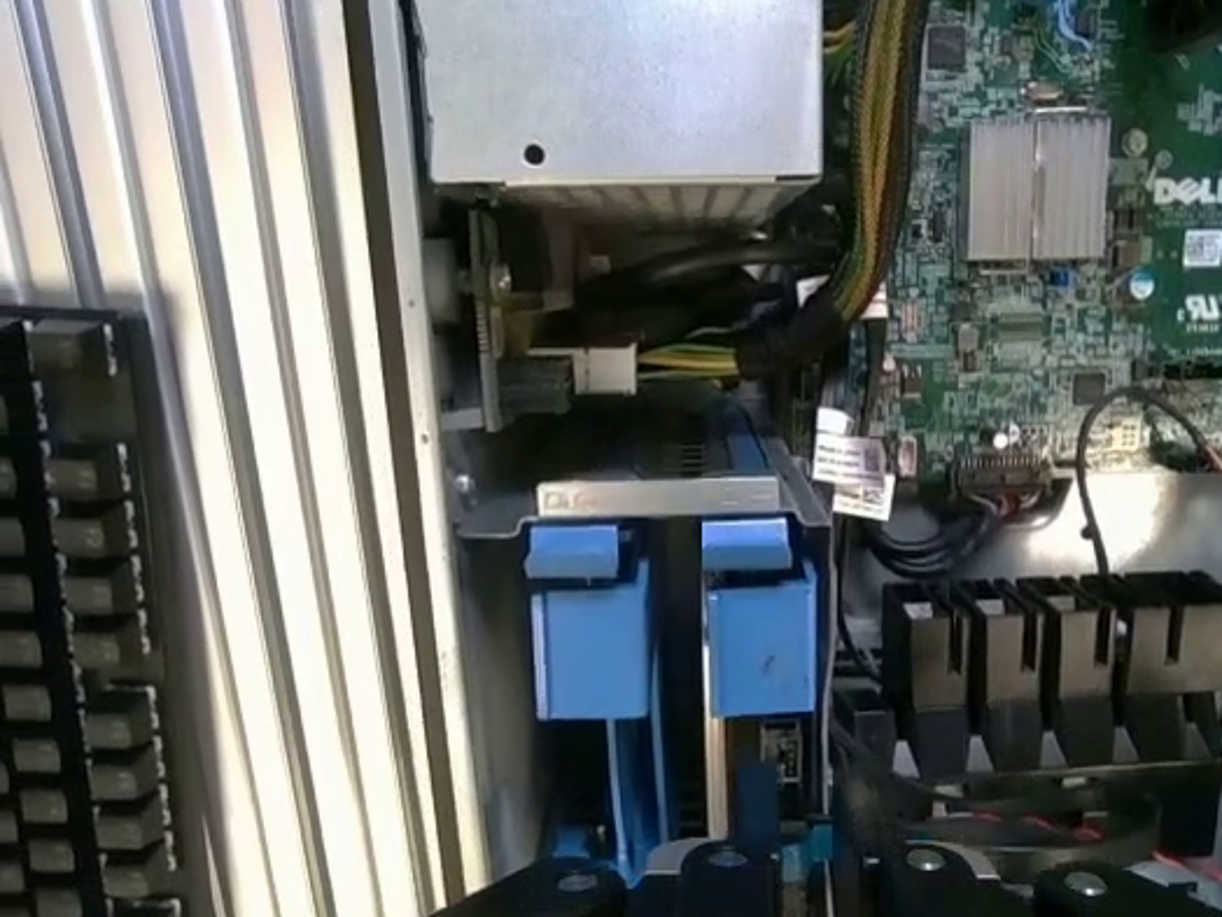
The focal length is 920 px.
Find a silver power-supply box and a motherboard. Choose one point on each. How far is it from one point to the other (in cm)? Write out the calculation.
Silver power-supply box: at (612, 75), depth ≈ 14.3 cm
Motherboard: at (1176, 250), depth ≈ 30.1 cm
Gap across the image ≈ 16.5 cm
Depth gap = 30.1 − 14.3 = 15.8 cm
Straight-line distance = √(gap across the image² + depth gap²) = √(16.5² + 15.8²) = 22.8 cm
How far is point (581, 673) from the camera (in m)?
0.176
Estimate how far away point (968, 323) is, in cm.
30.3
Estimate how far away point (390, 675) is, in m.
0.350
